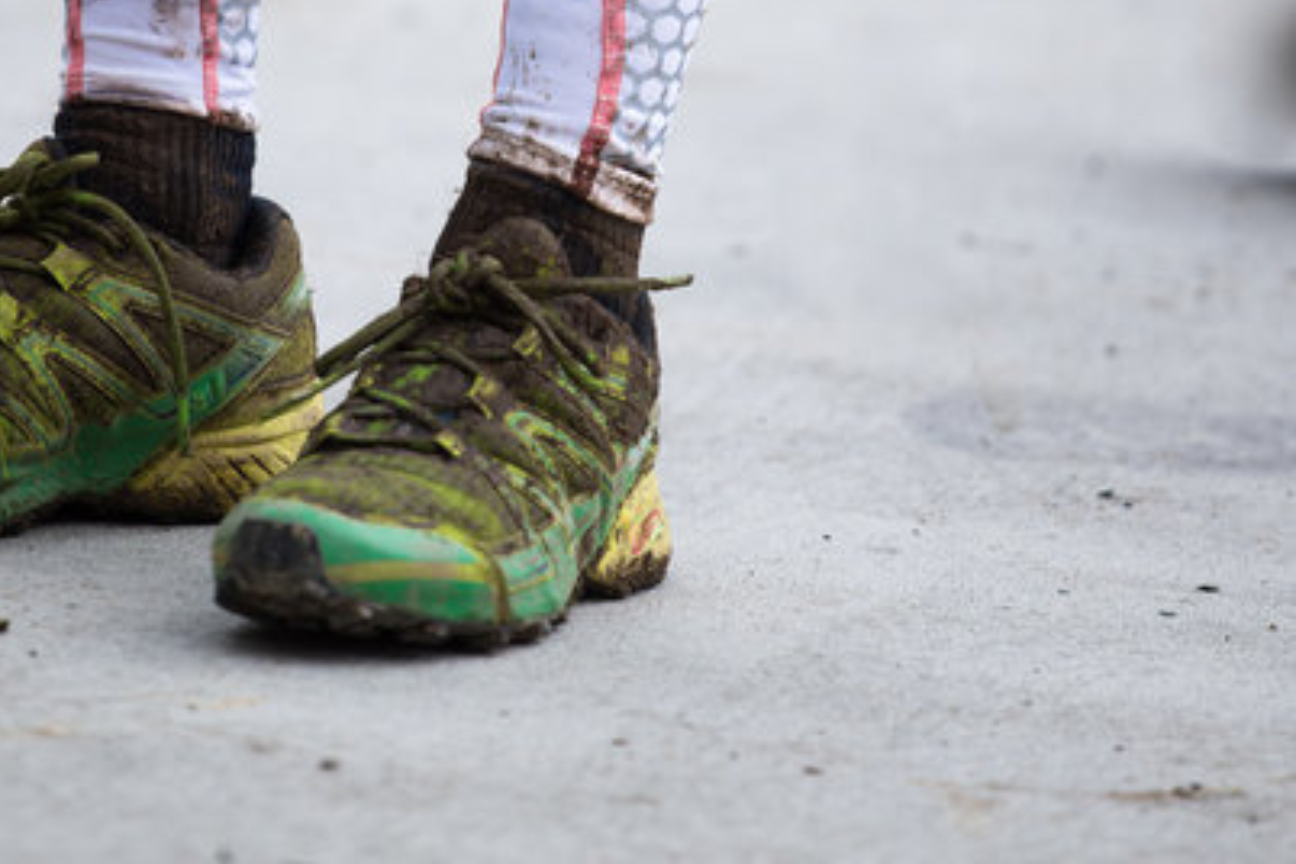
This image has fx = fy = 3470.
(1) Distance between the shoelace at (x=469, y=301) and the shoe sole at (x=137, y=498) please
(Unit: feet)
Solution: The segment joining the shoelace at (x=469, y=301) and the shoe sole at (x=137, y=498) has a length of 0.6 feet.
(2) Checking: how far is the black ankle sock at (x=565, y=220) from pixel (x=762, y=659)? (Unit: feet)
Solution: The direct distance between the black ankle sock at (x=565, y=220) and pixel (x=762, y=659) works out to 0.6 feet.
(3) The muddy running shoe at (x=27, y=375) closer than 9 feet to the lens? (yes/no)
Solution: yes
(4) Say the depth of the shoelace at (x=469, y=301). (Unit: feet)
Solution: From the viewpoint of this photo, the shoelace at (x=469, y=301) is 4.4 feet away.
